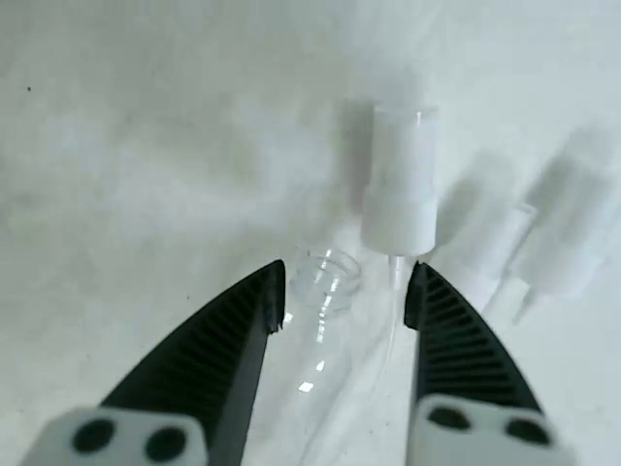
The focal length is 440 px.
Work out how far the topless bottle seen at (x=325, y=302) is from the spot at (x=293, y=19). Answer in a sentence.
distance from the topless bottle seen at (x=325, y=302) to the spot at (x=293, y=19) is roughly 93 mm

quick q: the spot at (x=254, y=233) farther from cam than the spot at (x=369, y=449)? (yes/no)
no

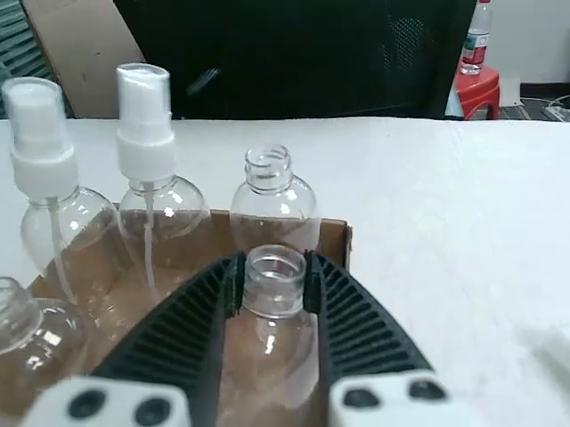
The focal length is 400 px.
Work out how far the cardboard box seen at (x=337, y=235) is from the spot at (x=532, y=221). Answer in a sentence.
distance from the cardboard box seen at (x=337, y=235) to the spot at (x=532, y=221) is roughly 160 mm

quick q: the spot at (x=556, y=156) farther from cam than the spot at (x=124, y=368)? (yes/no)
yes

